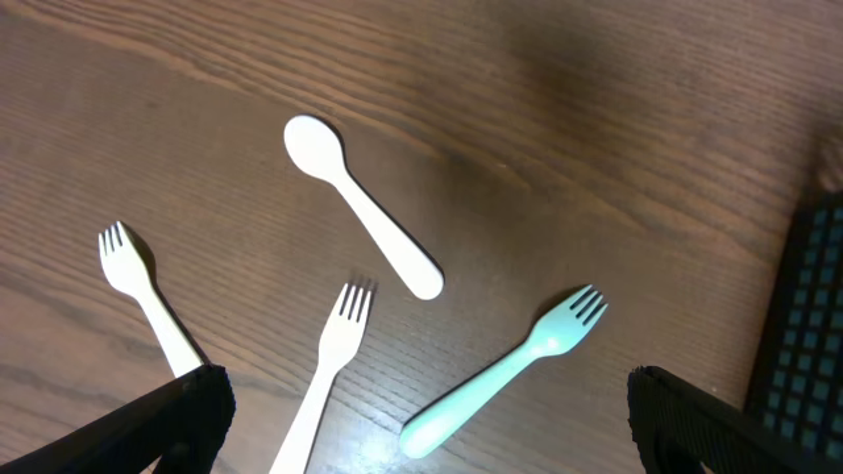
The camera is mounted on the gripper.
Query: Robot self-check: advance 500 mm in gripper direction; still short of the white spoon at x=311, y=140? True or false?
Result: False.
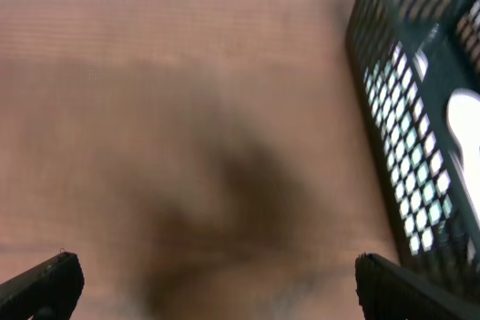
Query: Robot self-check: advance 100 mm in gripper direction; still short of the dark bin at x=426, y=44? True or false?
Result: True.
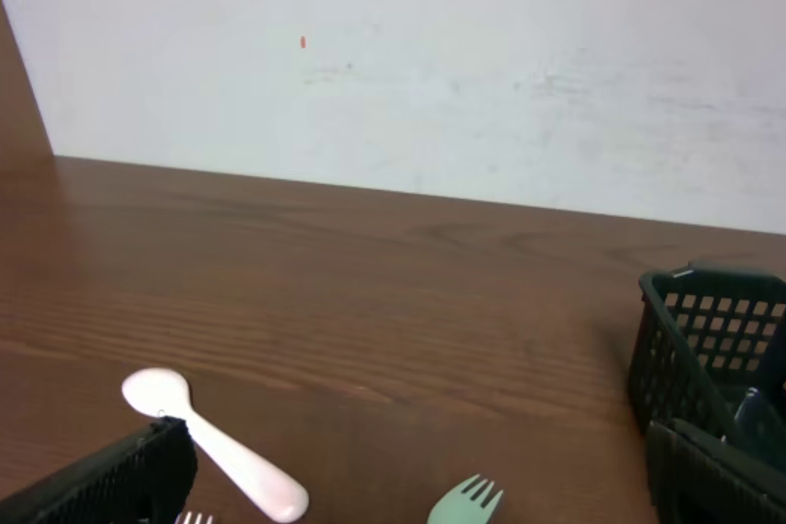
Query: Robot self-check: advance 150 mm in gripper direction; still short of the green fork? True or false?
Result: False.
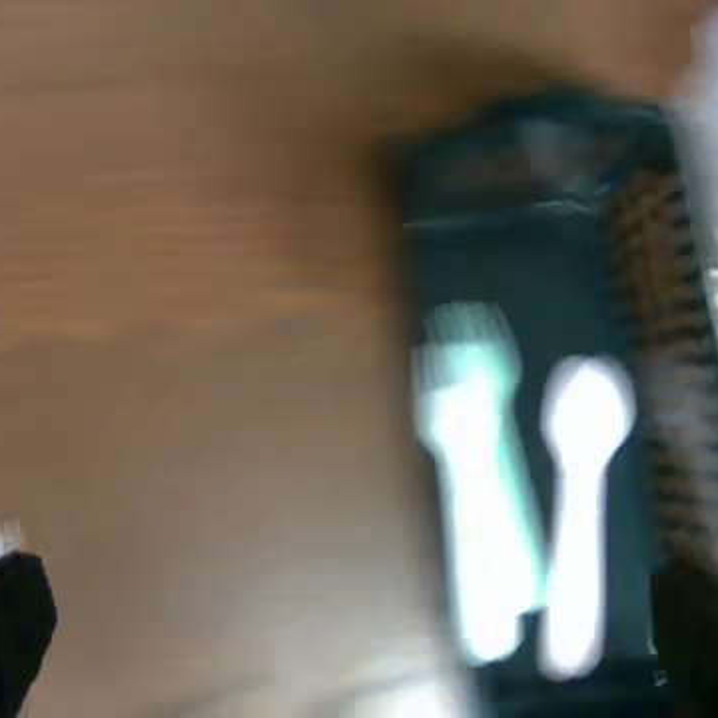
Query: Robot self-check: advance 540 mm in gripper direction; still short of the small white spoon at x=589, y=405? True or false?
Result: False.
